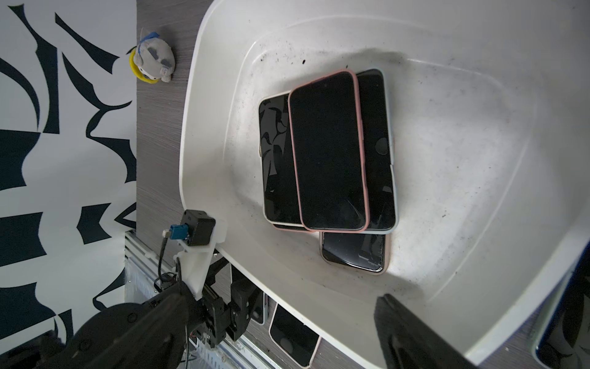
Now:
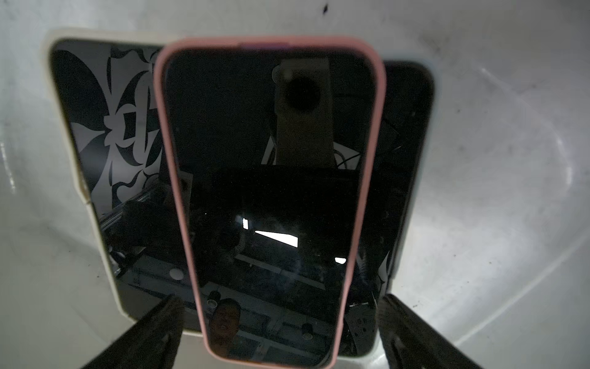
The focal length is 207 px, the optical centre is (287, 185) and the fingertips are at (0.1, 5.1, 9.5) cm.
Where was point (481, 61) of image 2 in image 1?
[418, 56]
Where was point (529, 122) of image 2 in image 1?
[465, 75]
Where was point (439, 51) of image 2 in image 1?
[392, 61]
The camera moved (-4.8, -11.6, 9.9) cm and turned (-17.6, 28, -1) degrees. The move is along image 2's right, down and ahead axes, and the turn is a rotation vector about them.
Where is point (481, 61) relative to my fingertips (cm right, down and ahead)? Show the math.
In image 1: (418, 56)
Lens distortion: small
Corrected for the turn = (418, 56) rotated by (17.6, -28, 1) degrees = (321, -16)
Disparity in x = 321 − 481 = -160 px
Pixels from centre = 321 − 287 = 34 px
Depth = (focal length × move right − pixels from centre × move ahead) / disparity = (207 × (-4.8) − 34 × 9.9) / (-160) = (-993.6 − 336.6) / (-160) = -1330.2 / (-160) = 8.3 cm
Right of the camera ≈ 7.8 cm
Down from the camera ≈ -4.6 cm
From the fingertips = (right, down, depth) − fingertips = (7.8, -4.6, 8.3) − (0.1, 5.1, 9.5) = (7.7, -9.7, -1.2) cm
Between the fingers? no
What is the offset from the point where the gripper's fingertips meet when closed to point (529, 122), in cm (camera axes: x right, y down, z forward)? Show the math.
In image 1: (465, 75)
Lens distortion: small
Corrected for the turn = (465, 75) rotated by (17.6, -28, 1) degrees = (353, 23)
Disparity in x = 353 − 529 = -176 px
Pixels from centre = 353 − 287 = 66 px
Depth = (focal length × move right − pixels from centre × move ahead) / disparity = (207 × (-4.8) − 66 × 9.9) / (-176) = (-993.6 − 653.4) / (-176) = -1647 / (-176) = 9.4 cm
Right of the camera ≈ 11.0 cm
Down from the camera ≈ -2.6 cm
From the fingertips = (right, down, depth) − fingertips = (11.0, -2.6, 9.4) − (0.1, 5.1, 9.5) = (10.9, -7.7, -0.1) cm
Between the fingers? no
